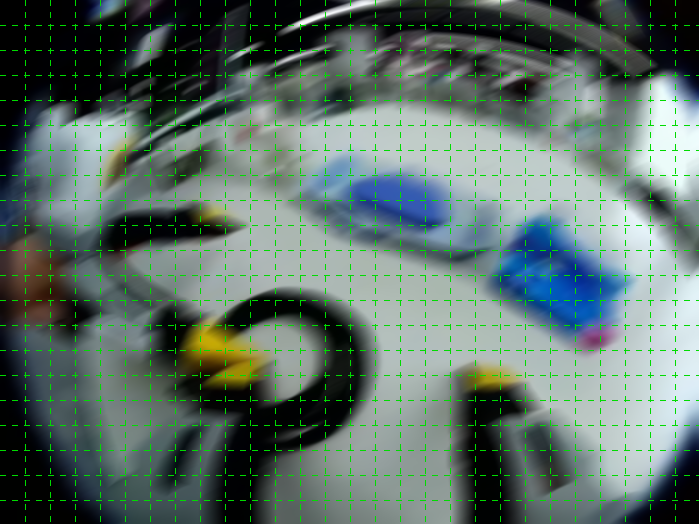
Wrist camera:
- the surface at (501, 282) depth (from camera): 15.5 centimeters.
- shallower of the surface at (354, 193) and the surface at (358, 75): The surface at (354, 193).
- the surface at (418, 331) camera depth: 14.3 centimeters.
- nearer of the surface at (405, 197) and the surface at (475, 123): The surface at (405, 197).
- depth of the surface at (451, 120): 58.9 centimeters.
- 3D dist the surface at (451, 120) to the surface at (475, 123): 9.1 centimeters.
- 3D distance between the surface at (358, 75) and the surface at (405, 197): 329.4 centimeters.
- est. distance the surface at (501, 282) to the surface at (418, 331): 7.9 centimeters.
